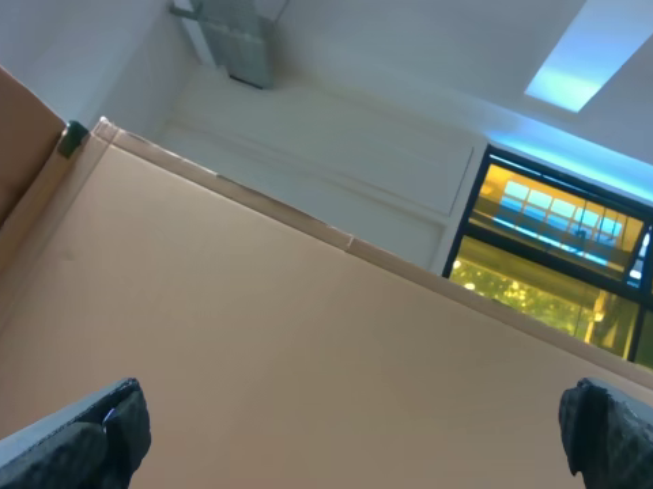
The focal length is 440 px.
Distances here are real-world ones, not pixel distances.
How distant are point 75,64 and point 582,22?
2.410 meters

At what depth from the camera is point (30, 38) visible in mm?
2294

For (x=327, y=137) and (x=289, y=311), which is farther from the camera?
(x=327, y=137)

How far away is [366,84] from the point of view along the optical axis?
2.780m

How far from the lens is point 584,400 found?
3.46 inches

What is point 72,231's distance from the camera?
80.6cm

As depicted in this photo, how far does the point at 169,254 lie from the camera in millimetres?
808

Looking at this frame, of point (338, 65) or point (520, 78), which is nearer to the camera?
point (520, 78)

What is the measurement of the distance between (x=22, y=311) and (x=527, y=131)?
2.482 metres

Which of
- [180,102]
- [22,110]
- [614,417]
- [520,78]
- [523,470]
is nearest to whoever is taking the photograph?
[614,417]

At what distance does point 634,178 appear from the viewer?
7.789ft

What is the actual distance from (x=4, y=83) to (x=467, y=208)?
2424mm

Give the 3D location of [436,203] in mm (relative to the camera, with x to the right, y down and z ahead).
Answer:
(685, -258, 2713)

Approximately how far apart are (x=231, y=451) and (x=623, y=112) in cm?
256.5

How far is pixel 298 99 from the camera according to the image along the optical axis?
2910 millimetres

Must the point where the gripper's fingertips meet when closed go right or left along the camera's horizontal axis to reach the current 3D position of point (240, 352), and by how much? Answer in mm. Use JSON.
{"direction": "left", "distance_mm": 154}

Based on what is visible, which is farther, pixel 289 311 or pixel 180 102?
pixel 180 102

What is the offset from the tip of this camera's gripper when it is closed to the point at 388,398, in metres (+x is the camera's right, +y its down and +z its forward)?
(0.101, 0.235, 0.666)

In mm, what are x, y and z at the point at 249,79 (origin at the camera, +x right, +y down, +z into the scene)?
(-504, -1093, 2965)

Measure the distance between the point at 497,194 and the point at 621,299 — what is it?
0.986 meters

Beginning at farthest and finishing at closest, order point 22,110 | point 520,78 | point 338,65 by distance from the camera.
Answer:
point 338,65 → point 520,78 → point 22,110

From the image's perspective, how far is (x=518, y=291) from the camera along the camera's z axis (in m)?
2.620

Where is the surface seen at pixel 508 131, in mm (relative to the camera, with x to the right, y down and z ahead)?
(1077, -674, 2536)

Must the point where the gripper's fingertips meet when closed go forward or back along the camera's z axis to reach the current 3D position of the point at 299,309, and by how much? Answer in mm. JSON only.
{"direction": "forward", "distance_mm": 700}

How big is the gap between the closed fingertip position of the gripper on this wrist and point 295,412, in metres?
0.703

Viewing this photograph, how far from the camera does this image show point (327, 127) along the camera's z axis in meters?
2.855

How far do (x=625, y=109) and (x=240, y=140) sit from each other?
88.57 inches
